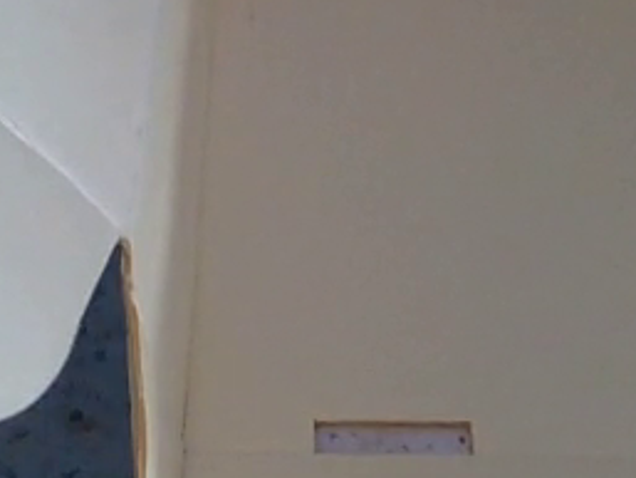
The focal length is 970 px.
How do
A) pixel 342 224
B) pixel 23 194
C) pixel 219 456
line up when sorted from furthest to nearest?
pixel 342 224
pixel 219 456
pixel 23 194

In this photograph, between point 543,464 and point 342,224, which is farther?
point 342,224

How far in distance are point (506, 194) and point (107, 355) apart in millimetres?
64

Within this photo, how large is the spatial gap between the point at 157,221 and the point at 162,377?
19 millimetres

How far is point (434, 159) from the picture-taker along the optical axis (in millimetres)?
155

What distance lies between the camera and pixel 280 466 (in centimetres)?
12.3

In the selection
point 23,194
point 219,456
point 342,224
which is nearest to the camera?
point 23,194

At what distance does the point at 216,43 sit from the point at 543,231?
0.211 ft

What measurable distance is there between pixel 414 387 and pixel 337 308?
0.052 ft

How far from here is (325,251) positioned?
0.144m

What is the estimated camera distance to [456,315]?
13.8 centimetres

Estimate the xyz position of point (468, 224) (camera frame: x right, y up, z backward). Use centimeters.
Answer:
(2.1, 0.2, -14.8)

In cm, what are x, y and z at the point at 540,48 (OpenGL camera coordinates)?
(3.7, 3.2, -17.1)

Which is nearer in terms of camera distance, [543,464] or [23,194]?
[23,194]

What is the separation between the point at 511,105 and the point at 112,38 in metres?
0.078

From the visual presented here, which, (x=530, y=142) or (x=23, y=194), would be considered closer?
(x=23, y=194)

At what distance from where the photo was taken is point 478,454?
4.90 inches

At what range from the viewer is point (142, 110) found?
0.368ft

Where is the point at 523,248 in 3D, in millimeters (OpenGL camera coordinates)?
(28, -1, -145)

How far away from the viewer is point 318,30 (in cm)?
17.4

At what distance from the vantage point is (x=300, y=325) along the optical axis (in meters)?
0.136

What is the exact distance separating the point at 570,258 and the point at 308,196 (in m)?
0.038

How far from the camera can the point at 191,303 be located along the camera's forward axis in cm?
13.6
